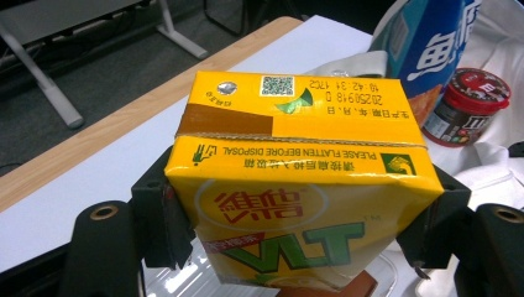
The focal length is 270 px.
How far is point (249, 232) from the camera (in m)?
0.09
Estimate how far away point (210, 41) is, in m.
1.68
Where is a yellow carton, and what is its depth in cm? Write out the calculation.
Position in the image: (300, 175)
Opposite edges: (167, 176), (441, 188)
Size in pixels = √((441 − 167)² + (188 − 176)²) = 274 px
True size ≈ 6.7 cm
Depth = focal length × true size ÷ size in pixels = 270 × 6.7 ÷ 274 = 6.6 cm
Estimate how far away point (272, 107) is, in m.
0.08
